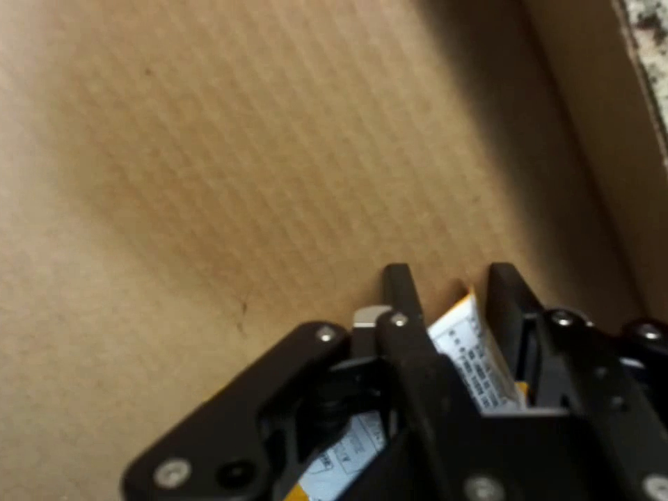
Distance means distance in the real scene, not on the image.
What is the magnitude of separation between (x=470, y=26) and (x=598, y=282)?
9.4 centimetres

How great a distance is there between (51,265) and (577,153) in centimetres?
17.4

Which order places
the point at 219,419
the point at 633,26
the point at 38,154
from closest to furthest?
the point at 219,419 → the point at 633,26 → the point at 38,154

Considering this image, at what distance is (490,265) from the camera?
169mm

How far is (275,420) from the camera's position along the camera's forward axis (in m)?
0.095

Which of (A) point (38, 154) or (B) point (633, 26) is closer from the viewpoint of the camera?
(B) point (633, 26)

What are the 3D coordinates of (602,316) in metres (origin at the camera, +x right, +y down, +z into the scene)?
(0.095, 0.023, 0.175)

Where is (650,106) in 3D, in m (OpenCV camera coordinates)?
(0.092, -0.042, 0.144)

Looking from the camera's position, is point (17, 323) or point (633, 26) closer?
point (633, 26)

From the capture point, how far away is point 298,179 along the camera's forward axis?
6.33 inches

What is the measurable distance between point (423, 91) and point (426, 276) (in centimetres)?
6.0

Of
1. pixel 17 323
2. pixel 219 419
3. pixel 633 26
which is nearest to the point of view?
pixel 219 419

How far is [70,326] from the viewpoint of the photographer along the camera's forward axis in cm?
18.2

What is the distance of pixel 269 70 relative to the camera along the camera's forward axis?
0.150 metres

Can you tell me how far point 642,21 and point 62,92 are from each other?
168 mm

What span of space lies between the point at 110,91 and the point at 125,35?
0.055 feet

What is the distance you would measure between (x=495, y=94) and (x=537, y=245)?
0.051m

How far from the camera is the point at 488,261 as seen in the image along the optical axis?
6.64 inches

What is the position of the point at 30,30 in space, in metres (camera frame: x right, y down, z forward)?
(-0.085, -0.062, 0.148)

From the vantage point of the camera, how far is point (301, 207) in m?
0.164

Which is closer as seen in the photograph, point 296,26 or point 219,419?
point 219,419

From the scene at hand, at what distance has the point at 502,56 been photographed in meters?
0.146

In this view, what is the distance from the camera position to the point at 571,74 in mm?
146
